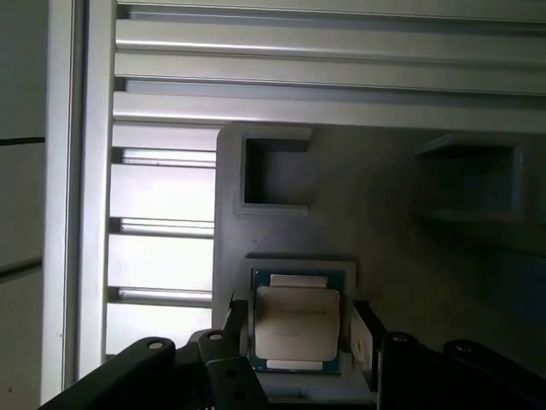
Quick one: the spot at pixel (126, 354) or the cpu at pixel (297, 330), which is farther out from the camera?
cpu at pixel (297, 330)
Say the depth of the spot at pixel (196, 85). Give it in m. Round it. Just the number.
0.19
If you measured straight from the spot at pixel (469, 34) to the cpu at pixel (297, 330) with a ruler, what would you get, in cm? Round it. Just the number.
19
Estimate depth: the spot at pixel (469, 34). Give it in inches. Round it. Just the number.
7
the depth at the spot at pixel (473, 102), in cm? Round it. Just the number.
19
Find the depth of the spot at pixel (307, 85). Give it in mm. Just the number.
187
